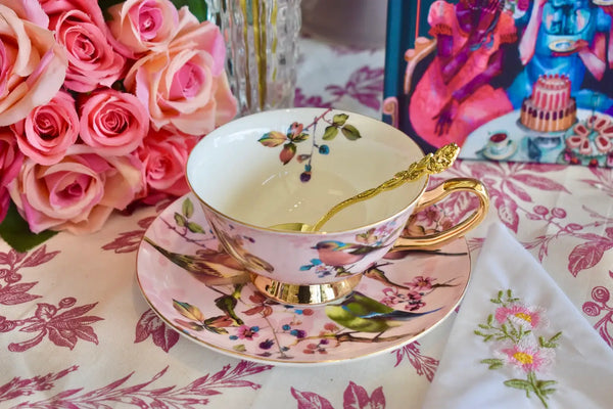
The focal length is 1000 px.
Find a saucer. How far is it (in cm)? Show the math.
Pixel: (274, 325)
Endpoints: (139, 282), (452, 310)
Size in the image = sqrt((452 - 139)^2 + (310 - 282)^2) = 314 px
True size: about 13.5 cm
Distance = focal length * true size / size in the image = 1000 * 13.5 / 314 = 43.0 cm
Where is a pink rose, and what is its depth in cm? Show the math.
Pixel: (76, 190)
Endpoints: (14, 202), (140, 177)
Size in the image = sqrt((140 - 14)^2 + (202 - 177)^2) = 128 px
True size: about 6.2 cm
Distance = focal length * true size / size in the image = 1000 * 6.2 / 128 = 48.4 cm
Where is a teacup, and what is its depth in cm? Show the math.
Pixel: (305, 190)
Endpoints: (189, 184), (485, 213)
Size in the image = sqrt((485 - 189)^2 + (213 - 184)^2) = 297 px
True size: about 13.9 cm
Distance = focal length * true size / size in the image = 1000 * 13.9 / 297 = 46.8 cm
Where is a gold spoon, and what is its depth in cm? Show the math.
Pixel: (394, 182)
Endpoints: (270, 227), (458, 149)
Size in the image = sqrt((458 - 270)^2 + (227 - 149)^2) = 204 px
True size: about 8.5 cm
Distance = focal length * true size / size in the image = 1000 * 8.5 / 204 = 41.7 cm
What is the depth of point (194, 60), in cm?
49.5
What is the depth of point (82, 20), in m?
0.454
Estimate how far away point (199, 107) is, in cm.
50.1
